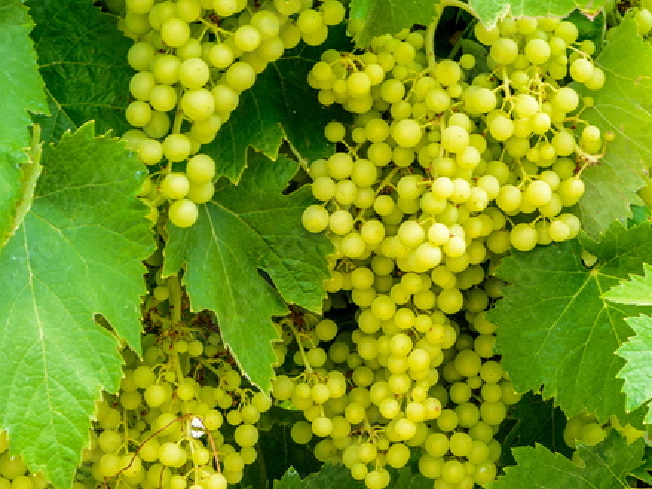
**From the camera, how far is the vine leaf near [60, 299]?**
0.717 m

